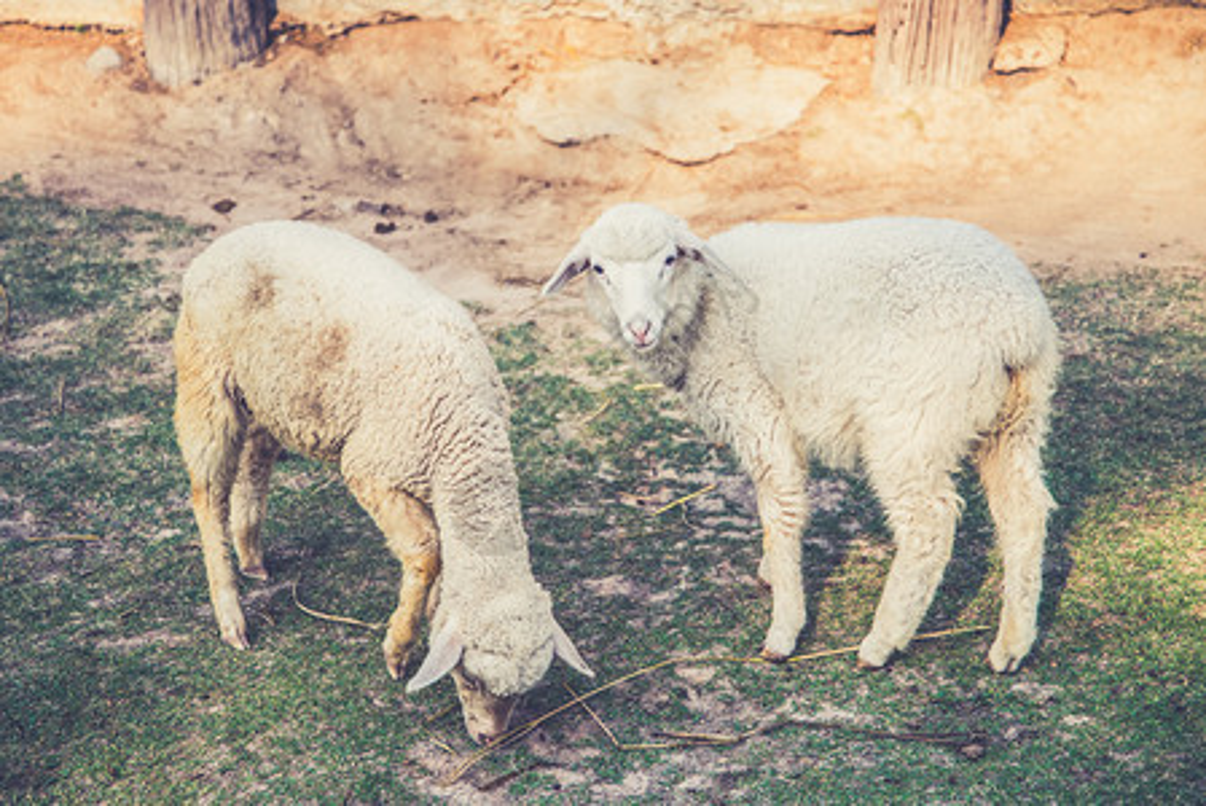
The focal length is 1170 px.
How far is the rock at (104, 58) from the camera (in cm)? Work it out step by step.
Edges: (86, 61), (123, 61)
True size ≈ 36.1 cm
Size in pixels = 123 − 86 = 37 px
Depth = focal length × true size / size in pixels = 1170 × 36.1 / 37 = 1141.5 cm
